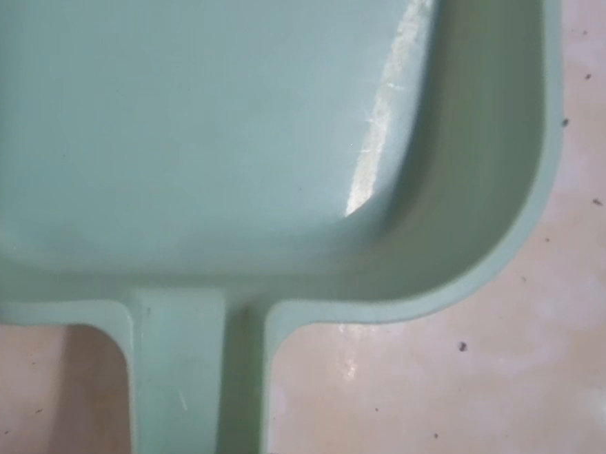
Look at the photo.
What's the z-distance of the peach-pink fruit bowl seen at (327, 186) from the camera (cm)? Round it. No peach-pink fruit bowl visible
Give the pixel coordinates of the teal dustpan. (186, 49)
